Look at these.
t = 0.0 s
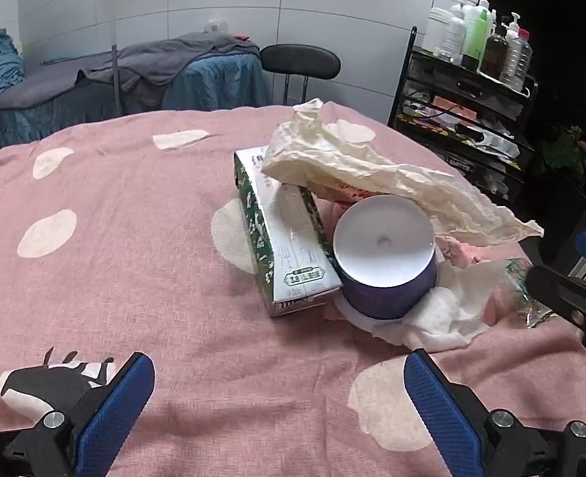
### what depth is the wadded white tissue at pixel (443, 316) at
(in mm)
Relative to the camera, the wadded white tissue at pixel (443, 316) sits at a depth of 177 mm.

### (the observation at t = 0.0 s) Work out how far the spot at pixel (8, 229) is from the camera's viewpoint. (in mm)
In camera coordinates, the spot at pixel (8, 229) has a depth of 234 mm.

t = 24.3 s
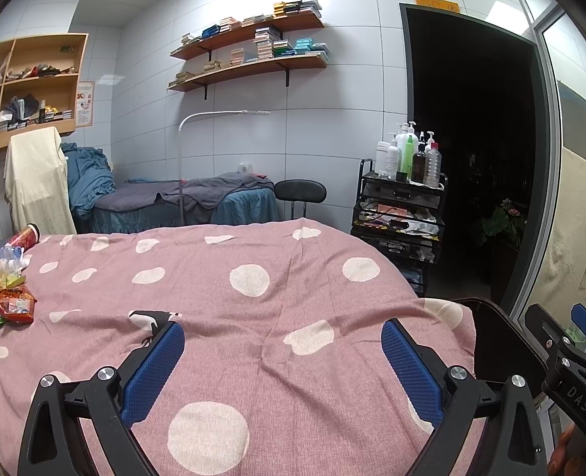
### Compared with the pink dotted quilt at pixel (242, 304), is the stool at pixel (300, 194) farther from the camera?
yes

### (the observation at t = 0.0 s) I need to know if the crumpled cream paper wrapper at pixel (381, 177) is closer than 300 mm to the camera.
yes

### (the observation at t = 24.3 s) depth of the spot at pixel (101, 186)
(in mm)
Seen from the camera, the spot at pixel (101, 186) lies at a depth of 1474 mm.

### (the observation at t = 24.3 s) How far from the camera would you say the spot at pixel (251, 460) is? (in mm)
The z-distance from the camera to the spot at pixel (251, 460) is 117 mm.

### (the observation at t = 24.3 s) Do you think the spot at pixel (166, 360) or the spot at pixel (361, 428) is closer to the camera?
Comparing the spot at pixel (166, 360) and the spot at pixel (361, 428), the smaller distance from the camera belongs to the spot at pixel (166, 360).

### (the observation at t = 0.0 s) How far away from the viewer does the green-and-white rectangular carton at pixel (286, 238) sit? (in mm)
The camera sees the green-and-white rectangular carton at pixel (286, 238) at a depth of 200 mm.

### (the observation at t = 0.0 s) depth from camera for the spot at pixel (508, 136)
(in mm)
The distance between the lens and the spot at pixel (508, 136) is 614 mm.

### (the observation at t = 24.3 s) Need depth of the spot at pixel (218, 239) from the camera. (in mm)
The estimated depth of the spot at pixel (218, 239) from the camera is 537 mm.

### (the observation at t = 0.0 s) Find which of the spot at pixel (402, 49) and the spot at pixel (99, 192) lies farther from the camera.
Between the spot at pixel (402, 49) and the spot at pixel (99, 192), the object deeper in the scene is the spot at pixel (402, 49).

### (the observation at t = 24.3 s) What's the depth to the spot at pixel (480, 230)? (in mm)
Judging by eye, the spot at pixel (480, 230) is 1716 mm from the camera.

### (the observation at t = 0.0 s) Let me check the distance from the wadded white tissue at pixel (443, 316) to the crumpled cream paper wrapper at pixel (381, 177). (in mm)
Measured point to point, the wadded white tissue at pixel (443, 316) and the crumpled cream paper wrapper at pixel (381, 177) are 94 mm apart.

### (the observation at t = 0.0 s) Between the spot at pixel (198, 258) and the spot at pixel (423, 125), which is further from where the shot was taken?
Comparing the spot at pixel (423, 125) with the spot at pixel (198, 258), the object at greater depth is the spot at pixel (423, 125).

